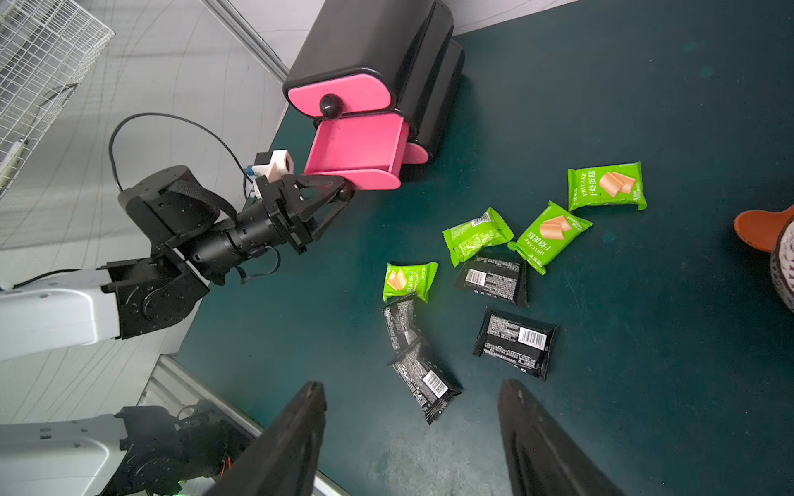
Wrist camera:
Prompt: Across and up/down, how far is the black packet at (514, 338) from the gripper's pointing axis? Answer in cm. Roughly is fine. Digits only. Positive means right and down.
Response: (12, 14)

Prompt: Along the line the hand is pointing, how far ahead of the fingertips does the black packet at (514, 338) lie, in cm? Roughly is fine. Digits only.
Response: 17

